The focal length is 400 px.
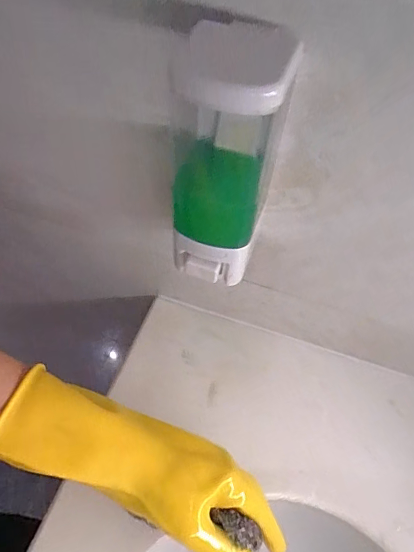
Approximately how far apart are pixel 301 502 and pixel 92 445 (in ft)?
0.790

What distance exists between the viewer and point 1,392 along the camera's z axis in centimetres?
31.1

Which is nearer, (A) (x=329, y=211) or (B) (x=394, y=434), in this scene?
(A) (x=329, y=211)

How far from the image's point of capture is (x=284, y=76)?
0.225 meters

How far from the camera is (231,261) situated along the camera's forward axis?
338 millimetres

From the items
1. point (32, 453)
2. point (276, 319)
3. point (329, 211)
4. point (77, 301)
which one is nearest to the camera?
point (32, 453)

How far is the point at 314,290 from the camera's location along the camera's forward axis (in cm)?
44.9

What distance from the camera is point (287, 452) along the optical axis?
0.451m

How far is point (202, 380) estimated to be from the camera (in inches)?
19.33

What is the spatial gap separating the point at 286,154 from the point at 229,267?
0.102 meters

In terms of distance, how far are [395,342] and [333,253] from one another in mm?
148

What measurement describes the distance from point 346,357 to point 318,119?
1.063 feet

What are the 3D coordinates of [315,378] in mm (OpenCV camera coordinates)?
(134, 127, 501)

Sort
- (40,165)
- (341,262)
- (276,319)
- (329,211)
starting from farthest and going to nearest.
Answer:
(276,319), (40,165), (341,262), (329,211)

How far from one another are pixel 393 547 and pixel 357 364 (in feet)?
0.628

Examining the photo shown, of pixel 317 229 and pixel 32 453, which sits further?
pixel 317 229

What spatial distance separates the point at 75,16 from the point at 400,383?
1.691ft

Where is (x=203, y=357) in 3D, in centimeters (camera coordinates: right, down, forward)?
(-0.4, 10.2, 50.7)

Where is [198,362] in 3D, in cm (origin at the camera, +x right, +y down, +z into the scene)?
(-1.1, 10.8, 50.4)

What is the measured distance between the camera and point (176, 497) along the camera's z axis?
0.321 m

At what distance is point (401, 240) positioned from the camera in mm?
357

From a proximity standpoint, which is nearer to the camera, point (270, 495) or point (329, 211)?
point (329, 211)

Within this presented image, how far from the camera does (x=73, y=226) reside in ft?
1.723
